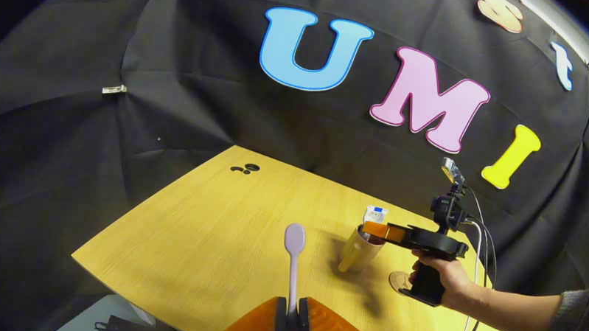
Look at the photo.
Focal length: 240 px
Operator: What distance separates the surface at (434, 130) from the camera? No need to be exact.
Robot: ~0.68m
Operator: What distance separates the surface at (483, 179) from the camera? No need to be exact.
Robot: ~0.68m
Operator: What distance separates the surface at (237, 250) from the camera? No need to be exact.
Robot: ~0.45m
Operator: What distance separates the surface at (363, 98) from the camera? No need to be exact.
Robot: ~0.71m
